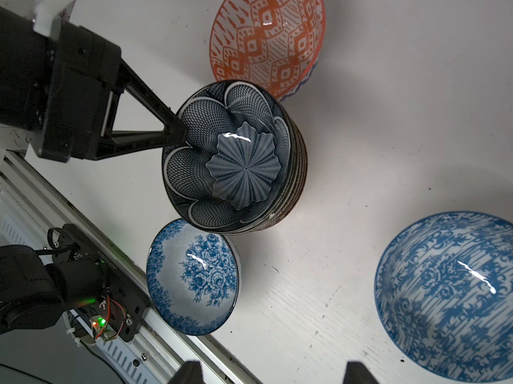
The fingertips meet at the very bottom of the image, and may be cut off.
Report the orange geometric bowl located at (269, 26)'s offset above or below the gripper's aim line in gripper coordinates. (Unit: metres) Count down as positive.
-0.134

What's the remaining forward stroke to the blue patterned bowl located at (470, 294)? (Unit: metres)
0.121

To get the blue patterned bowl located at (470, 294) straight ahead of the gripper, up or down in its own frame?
down

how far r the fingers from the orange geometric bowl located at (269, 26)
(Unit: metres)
0.316

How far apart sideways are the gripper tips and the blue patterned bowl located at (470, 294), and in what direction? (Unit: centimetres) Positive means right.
17.4

